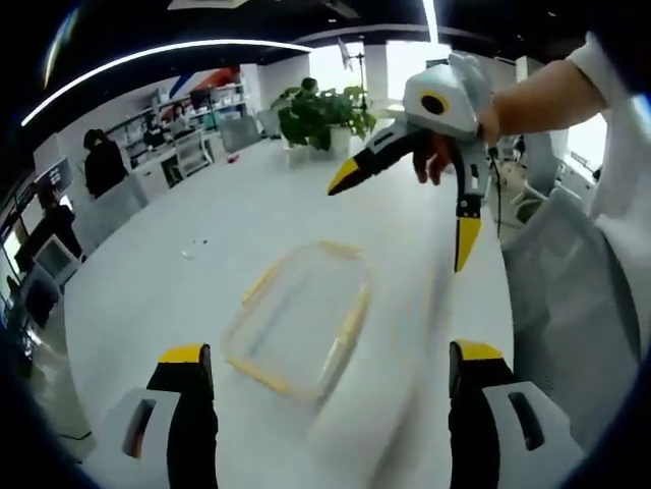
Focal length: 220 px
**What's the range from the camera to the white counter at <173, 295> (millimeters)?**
roughly 302 millimeters

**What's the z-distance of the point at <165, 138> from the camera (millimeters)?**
roughly 2610 millimeters

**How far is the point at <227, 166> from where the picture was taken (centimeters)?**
roughly 84.5 centimeters

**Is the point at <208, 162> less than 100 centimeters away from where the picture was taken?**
no

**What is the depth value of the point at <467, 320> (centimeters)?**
roughly 23.9 centimeters

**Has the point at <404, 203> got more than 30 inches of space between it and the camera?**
no

